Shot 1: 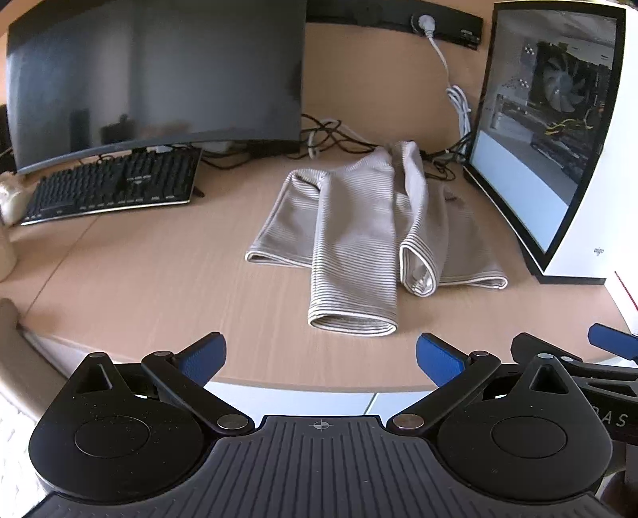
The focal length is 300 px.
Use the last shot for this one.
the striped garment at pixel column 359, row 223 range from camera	39.4 cm
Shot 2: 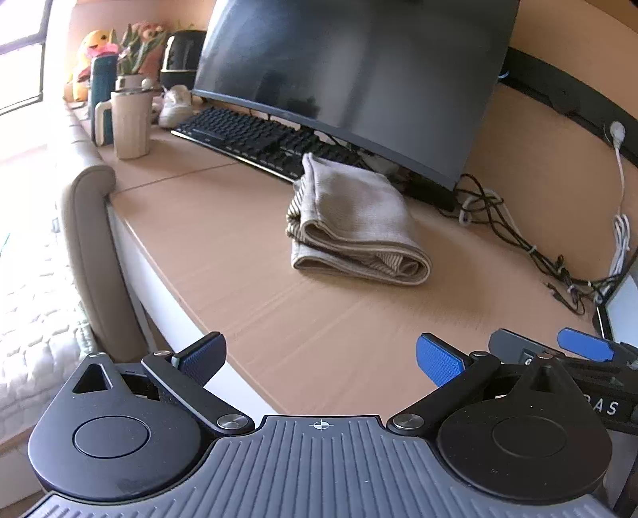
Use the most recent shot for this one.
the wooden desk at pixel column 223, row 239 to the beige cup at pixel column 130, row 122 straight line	36.9 cm
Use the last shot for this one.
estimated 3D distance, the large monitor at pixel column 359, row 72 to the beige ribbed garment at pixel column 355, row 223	31.9 cm
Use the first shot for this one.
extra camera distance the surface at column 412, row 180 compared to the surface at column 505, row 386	34.1 cm
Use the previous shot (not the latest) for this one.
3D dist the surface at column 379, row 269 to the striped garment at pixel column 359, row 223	8.2 cm
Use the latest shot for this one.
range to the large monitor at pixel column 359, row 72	46.2 cm
